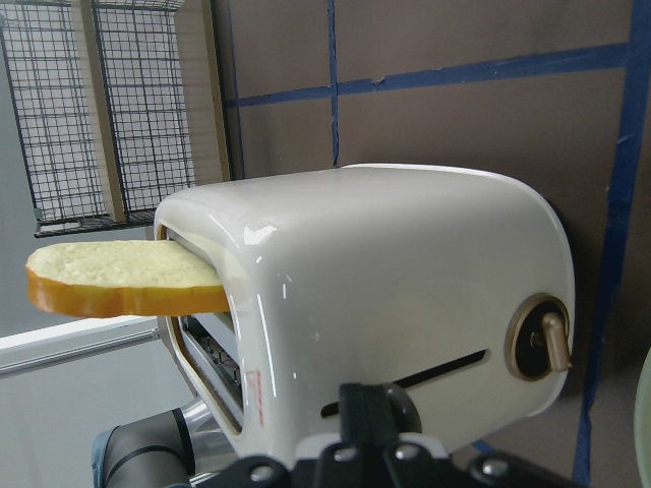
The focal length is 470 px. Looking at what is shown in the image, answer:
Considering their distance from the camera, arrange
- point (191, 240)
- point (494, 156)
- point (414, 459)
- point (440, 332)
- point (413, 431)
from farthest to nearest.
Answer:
1. point (494, 156)
2. point (191, 240)
3. point (440, 332)
4. point (413, 431)
5. point (414, 459)

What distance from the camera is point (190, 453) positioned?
73.3 cm

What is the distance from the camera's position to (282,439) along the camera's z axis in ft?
0.543

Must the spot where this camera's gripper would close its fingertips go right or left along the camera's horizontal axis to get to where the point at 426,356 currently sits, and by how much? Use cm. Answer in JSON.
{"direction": "right", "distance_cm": 2.6}

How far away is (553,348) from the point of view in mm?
197

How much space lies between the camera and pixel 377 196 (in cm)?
20.3

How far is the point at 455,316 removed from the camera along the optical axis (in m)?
0.186

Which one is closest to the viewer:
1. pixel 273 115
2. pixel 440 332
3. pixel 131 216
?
pixel 440 332

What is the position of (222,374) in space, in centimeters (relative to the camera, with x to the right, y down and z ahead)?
(-6.0, 7.3, 25.8)

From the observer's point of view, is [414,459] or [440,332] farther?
[440,332]

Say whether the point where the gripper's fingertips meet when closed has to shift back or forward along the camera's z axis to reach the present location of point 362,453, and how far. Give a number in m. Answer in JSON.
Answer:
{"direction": "back", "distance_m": 0.047}

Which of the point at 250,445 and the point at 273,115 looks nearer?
the point at 250,445

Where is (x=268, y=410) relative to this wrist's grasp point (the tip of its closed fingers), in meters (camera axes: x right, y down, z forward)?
(-0.034, 0.001, 0.009)

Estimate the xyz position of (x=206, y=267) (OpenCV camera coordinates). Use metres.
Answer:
(-0.060, 0.013, 0.226)

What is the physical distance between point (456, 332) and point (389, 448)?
0.265 feet

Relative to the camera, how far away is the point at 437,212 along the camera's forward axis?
199 millimetres

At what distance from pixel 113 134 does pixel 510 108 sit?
0.498 meters

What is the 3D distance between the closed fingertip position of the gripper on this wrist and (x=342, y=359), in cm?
2.1

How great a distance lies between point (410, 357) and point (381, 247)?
4.3 centimetres

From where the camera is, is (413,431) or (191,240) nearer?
(413,431)

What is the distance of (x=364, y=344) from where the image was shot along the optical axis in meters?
0.170

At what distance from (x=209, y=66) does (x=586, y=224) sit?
535 millimetres

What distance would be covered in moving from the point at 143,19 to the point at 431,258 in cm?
70.0

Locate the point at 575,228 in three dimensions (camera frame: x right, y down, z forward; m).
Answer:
(0.119, -0.006, 0.228)

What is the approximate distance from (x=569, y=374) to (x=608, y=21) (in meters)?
0.170

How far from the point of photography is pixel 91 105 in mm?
590

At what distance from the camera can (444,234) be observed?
0.192m
